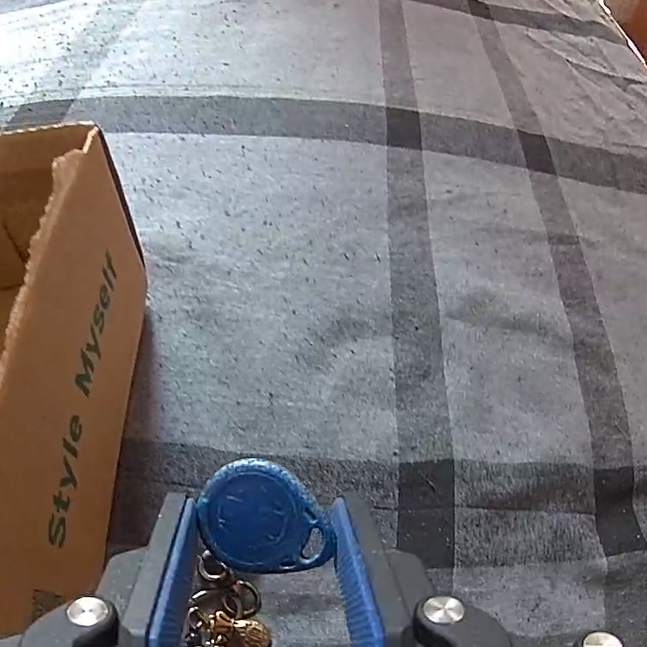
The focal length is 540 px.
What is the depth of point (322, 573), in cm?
23.3
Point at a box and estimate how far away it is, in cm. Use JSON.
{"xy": [66, 376], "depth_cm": 19.3}
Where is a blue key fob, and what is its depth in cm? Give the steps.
Pixel: (263, 525)
Edges: (256, 459), (271, 573)
Size in pixels = √((271 - 256)² + (573 - 459)²) = 115 px
Real size ≈ 2.7 cm
Distance from the camera = focal length × real size / size in pixels = 540 × 2.7 / 115 = 12.7 cm
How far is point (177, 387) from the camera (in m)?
0.28
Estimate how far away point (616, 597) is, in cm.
21.5
